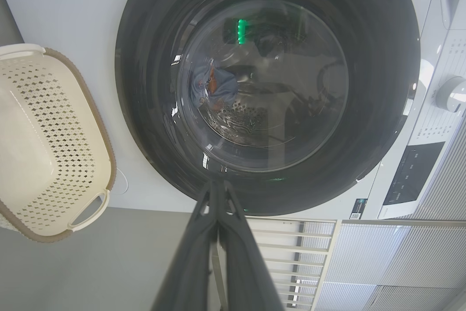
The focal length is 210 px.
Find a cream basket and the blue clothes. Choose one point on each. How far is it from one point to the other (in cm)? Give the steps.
Cream basket: at (21, 134), depth: about 41.0 cm
Blue clothes: at (212, 86), depth: about 39.7 cm
Difference across the image: about 39.2 cm
Depth difference = 41.0 - 39.7 = 1.3 cm
Straight-line distance = sqrt(difference across the image^2 + depth difference^2) = sqrt(39.2^2 + 1.3^2) = 39.2 cm
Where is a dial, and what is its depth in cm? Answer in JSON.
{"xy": [455, 93], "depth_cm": 29.6}
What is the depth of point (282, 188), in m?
0.416
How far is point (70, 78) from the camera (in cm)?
37.6
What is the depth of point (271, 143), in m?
0.416
